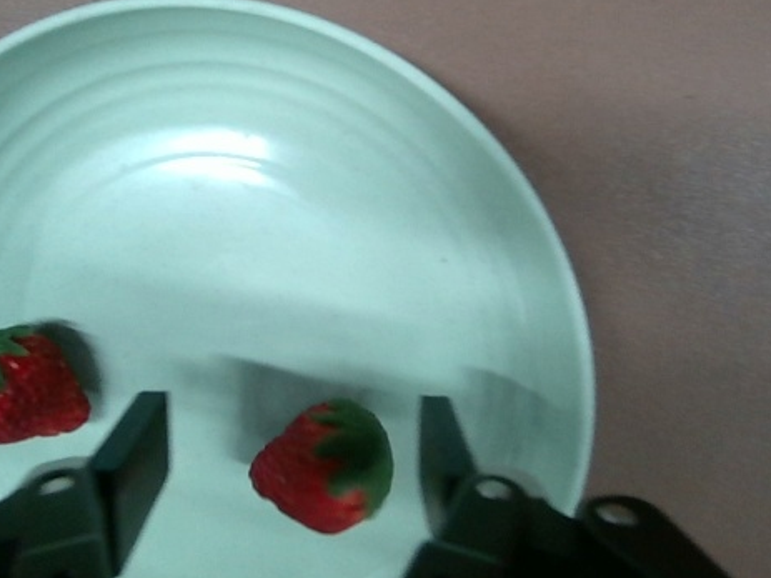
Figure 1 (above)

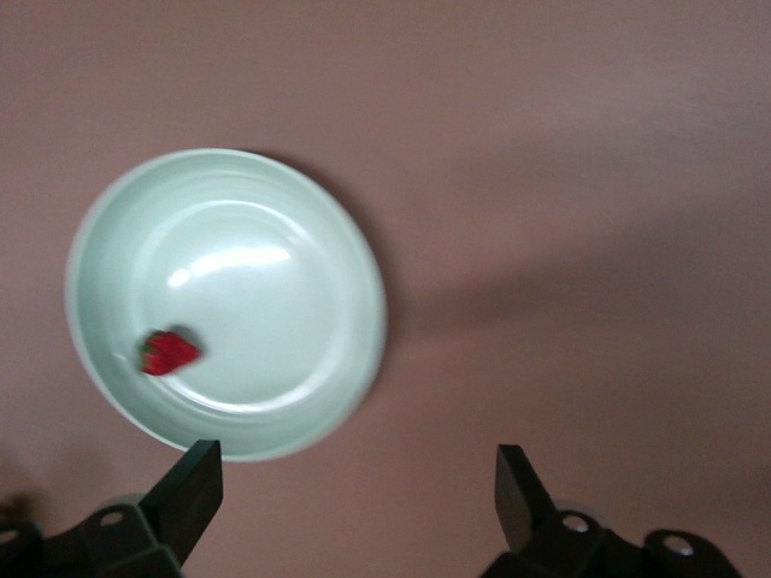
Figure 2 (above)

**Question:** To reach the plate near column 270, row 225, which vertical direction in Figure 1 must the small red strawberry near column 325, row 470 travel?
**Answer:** up

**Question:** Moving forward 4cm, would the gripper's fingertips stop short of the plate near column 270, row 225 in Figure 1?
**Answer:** no

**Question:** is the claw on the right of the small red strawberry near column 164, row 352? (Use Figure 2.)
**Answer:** yes

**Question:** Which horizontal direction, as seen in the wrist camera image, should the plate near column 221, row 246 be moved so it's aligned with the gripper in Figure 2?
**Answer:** right

